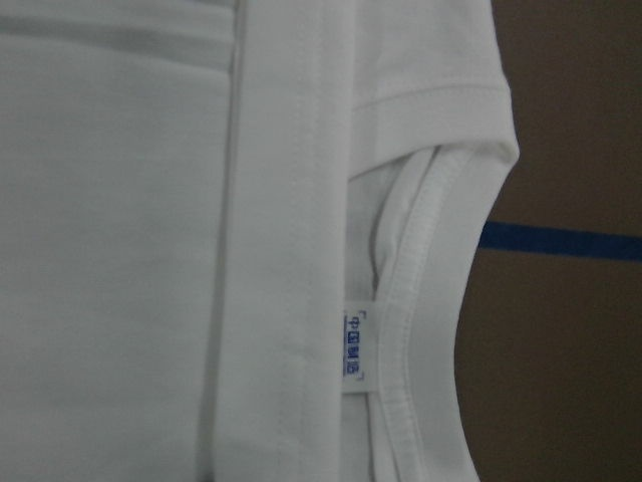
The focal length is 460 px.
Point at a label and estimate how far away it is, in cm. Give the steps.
Position in the image: (359, 323)
Endpoints: (359, 392), (360, 301)
Size in pixels = sqrt((360 - 359)**2 + (392 - 301)**2) = 91 px
Physical size ~ 2.9 cm
Depth = focal length * physical size / size in pixels = 460 * 2.9 / 91 = 14.7 cm
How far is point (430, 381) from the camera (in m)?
0.158
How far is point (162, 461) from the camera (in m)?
0.136
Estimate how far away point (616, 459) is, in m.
0.176
